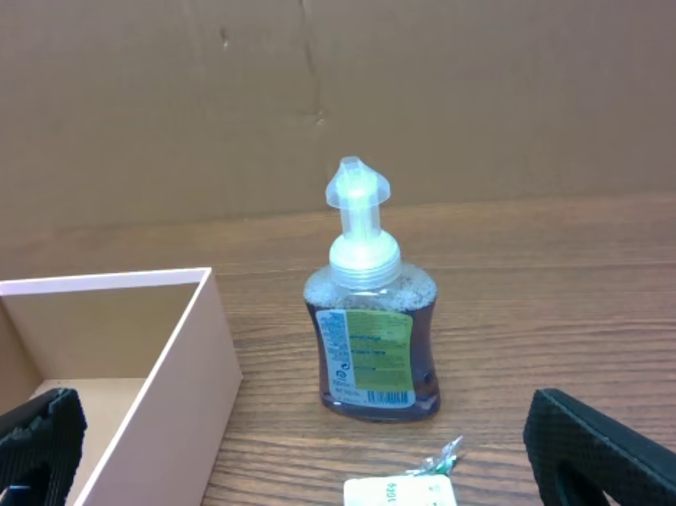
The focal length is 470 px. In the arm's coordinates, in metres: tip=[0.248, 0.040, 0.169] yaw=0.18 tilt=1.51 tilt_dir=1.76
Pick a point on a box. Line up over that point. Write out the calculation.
Box: at (118, 335)
Where the gripper would land: below the image
Gap right in the image ≈ -0.168 m
Gap up in the image ≈ 0.225 m
Image right, in the arm's axes = (cos(yaw), sin(yaw)) = (cos(0.18), sin(0.18)) = (0.984, 0.179)
Image up, in the arm's axes = (-sin(yaw), cos(yaw)) = (-0.179, 0.984)
Move = gap right × image right + gap up × image up = -0.168 × (0.984, 0.179) + 0.225 × (-0.179, 0.984) = (-0.206, 0.191) m
Goal = tip + move = (0.248, 0.040) + (-0.206, 0.191) = (0.042, 0.231) m
Distance to move = √((-0.206)² + 0.191²) = 0.281 m
Lined up before the move (within 0.02 m)? 0.281 ≥ 0.02, so no
